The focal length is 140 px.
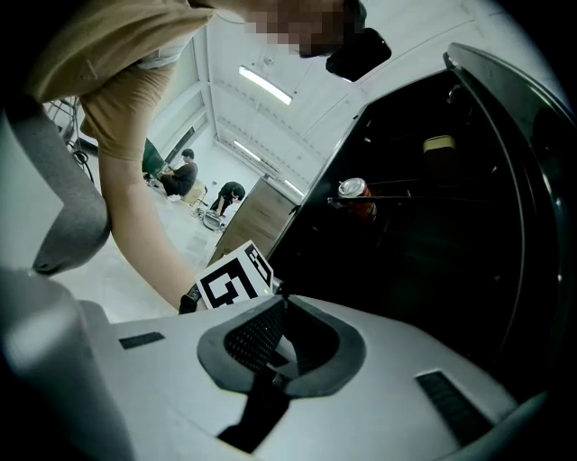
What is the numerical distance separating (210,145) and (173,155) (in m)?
1.68

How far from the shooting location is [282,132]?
3230 millimetres

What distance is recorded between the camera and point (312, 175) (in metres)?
4.46

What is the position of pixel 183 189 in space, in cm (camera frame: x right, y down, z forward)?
(-191.1, -73.1, 208.9)

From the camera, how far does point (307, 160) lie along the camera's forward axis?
3.89m

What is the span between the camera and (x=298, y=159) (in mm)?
4054

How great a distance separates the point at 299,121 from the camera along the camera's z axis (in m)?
2.70

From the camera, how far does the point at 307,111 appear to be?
2.36 meters

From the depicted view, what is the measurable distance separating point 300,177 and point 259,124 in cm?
237.6

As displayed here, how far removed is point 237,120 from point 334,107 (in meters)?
2.86

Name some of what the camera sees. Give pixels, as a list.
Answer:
- red can (351, 191)
- open fridge (433, 242)

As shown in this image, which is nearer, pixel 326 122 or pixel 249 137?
pixel 326 122

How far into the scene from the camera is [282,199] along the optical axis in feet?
3.44

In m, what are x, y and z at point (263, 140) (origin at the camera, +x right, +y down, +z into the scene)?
(-0.761, -2.824, 3.816)

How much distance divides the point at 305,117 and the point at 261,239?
3.06 meters

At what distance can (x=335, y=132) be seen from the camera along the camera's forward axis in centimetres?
260.2
